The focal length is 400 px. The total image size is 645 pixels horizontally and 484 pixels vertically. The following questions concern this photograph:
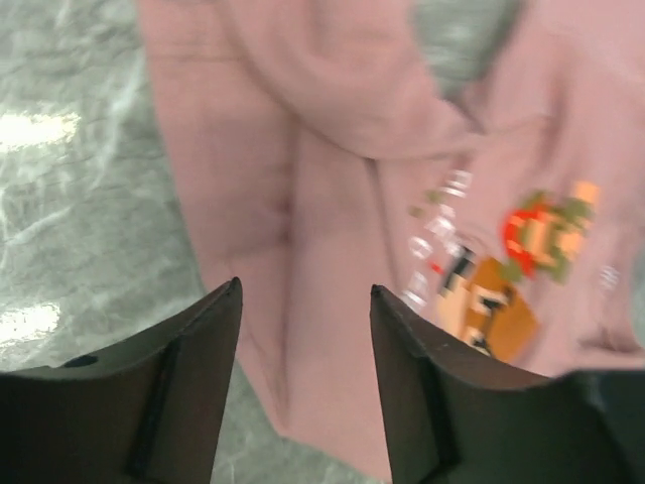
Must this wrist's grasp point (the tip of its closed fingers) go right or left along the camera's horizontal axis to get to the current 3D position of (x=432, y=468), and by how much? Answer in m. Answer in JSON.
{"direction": "right", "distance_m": 0.026}

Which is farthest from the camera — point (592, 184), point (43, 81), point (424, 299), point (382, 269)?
point (592, 184)

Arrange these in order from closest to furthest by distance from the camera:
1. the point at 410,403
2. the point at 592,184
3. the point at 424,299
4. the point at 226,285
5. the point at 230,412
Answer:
the point at 410,403, the point at 226,285, the point at 230,412, the point at 424,299, the point at 592,184

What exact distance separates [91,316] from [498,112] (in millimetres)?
292

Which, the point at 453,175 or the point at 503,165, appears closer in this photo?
the point at 453,175

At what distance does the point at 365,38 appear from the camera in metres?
0.227

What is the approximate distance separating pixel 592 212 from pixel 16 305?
44.1 centimetres

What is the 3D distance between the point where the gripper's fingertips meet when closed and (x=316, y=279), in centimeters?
9.7

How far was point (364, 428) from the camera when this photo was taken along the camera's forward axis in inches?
11.40

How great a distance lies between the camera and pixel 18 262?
17.4 centimetres

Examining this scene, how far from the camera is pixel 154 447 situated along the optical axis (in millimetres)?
74

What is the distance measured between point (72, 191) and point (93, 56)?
0.060 m

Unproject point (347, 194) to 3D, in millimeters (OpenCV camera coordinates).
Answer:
(16, -31, 243)

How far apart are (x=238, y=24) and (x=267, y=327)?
0.540 feet

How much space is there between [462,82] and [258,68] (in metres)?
0.144

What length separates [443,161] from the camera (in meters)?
0.273

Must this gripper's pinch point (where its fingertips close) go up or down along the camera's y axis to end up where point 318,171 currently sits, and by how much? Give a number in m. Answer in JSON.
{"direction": "up", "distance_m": 0.060}

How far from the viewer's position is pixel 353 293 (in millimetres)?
260

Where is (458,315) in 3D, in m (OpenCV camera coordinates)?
(0.107, 0.055, 0.308)

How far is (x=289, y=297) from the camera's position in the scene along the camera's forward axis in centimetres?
24.0

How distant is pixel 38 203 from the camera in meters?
0.173

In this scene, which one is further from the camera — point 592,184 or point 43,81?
point 592,184

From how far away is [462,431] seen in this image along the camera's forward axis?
5.4 centimetres

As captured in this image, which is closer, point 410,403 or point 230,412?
point 410,403

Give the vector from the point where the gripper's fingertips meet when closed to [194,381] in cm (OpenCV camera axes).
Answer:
(-2.5, 1.5, -5.5)

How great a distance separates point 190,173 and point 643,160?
434 millimetres

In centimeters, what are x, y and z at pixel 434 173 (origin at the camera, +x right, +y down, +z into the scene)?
(7.8, -4.9, 27.1)
